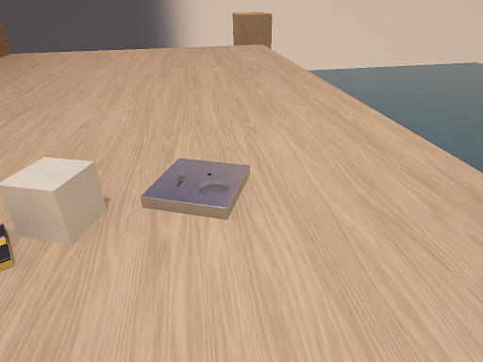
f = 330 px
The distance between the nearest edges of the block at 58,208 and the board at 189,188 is 3.7 cm.
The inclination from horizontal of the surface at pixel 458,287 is 0°.
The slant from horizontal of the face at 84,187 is 90°.
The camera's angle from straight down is 61°.
